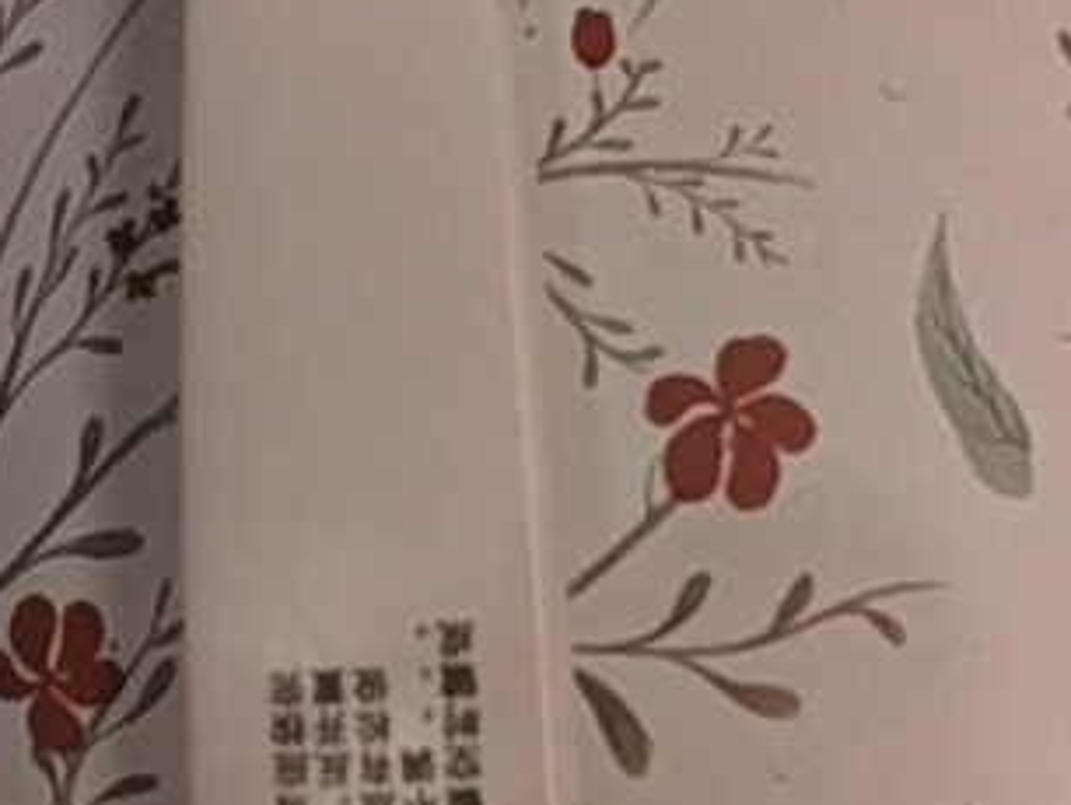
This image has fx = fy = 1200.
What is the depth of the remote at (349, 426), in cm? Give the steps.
Real span ≈ 2.7 cm
Edges: (182, 435), (535, 418)
Span in the image = sqrt((535 - 182)^2 + (435 - 418)^2) = 353 px
Depth = focal length * real span / span in the image = 1200 * 2.7 / 353 = 9.2 cm
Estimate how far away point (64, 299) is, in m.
0.129
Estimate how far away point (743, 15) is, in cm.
13.6
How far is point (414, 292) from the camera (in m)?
0.093
